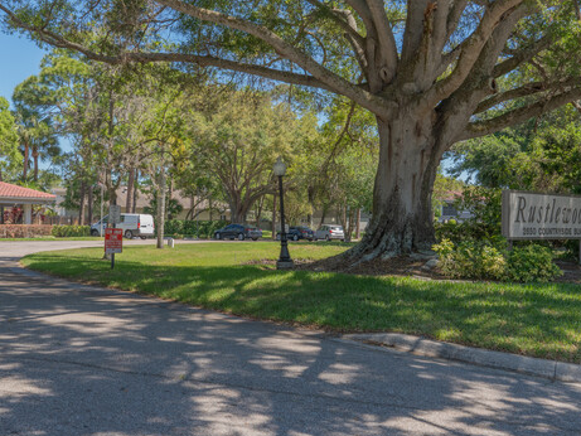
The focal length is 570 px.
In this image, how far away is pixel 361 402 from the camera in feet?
16.7

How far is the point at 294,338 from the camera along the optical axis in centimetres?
787

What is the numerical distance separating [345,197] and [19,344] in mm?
43870

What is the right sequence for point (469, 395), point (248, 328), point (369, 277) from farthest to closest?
1. point (369, 277)
2. point (248, 328)
3. point (469, 395)

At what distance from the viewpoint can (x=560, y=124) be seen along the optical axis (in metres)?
19.8

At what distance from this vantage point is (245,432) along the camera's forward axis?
4.16 m

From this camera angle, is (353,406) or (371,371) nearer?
(353,406)

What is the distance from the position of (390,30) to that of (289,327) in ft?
24.6

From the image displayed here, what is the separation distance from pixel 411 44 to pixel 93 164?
29888 millimetres

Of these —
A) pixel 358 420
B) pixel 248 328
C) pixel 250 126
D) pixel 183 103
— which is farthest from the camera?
pixel 250 126

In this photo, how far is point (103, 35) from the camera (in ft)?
46.7

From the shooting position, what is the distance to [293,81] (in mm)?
13511

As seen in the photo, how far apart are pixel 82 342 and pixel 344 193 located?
141 feet

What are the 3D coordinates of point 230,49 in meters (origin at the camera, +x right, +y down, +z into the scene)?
(-1.52, -4.22, 14.09)

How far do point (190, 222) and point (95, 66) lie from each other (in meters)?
35.5

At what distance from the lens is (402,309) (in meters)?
8.87

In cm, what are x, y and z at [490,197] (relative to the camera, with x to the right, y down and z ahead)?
(515, -54, 1505)

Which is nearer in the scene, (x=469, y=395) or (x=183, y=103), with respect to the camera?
(x=469, y=395)

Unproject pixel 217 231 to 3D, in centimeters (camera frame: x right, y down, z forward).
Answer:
(-593, 107, 4548)

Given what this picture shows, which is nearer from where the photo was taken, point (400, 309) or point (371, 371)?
point (371, 371)

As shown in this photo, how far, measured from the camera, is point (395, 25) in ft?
56.1

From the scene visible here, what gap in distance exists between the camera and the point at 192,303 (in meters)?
10.7

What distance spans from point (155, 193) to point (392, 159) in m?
45.5
